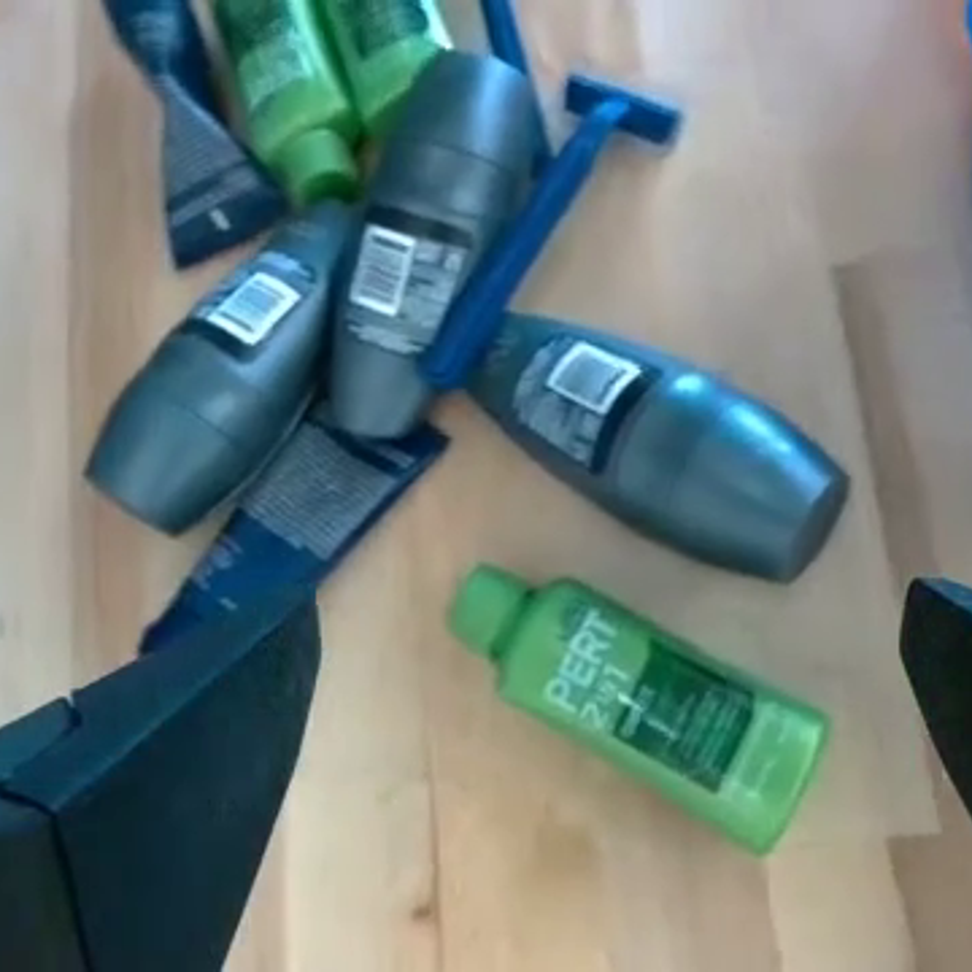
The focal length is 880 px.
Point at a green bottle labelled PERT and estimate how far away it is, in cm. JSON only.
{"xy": [382, 66], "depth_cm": 27.3}
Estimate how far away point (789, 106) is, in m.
0.27
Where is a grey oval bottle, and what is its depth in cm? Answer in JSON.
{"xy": [449, 184], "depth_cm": 24.5}
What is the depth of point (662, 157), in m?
0.28
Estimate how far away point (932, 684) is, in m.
0.10
